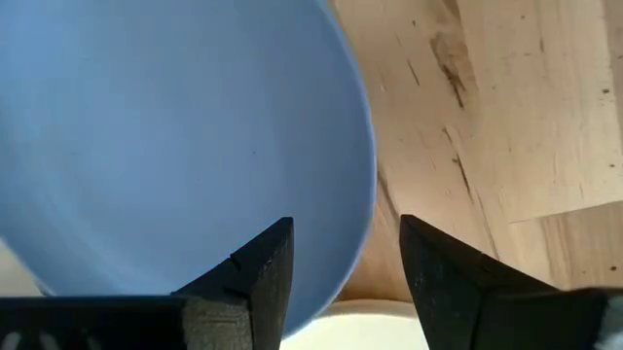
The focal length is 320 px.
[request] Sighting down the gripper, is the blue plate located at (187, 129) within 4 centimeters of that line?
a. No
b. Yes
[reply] a
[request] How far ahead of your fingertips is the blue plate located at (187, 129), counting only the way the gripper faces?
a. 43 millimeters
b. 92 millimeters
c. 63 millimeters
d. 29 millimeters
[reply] c
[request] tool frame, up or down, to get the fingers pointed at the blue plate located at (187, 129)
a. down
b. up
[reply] b
